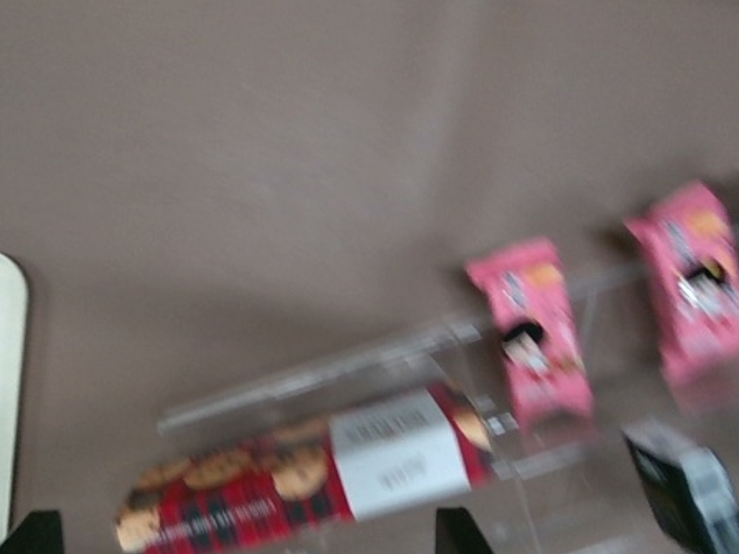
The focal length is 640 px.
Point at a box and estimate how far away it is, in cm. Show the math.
Pixel: (366, 461)
Edges: (115, 530), (485, 428)
Apparent span = √((485 - 115)² + (530 - 428)²) = 384 px
Real span ≈ 23.8 cm
Depth = focal length × real span / apparent span = 640 × 23.8 / 384 = 39.7 cm
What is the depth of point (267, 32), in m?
0.474
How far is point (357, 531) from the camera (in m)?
0.507
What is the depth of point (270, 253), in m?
0.489
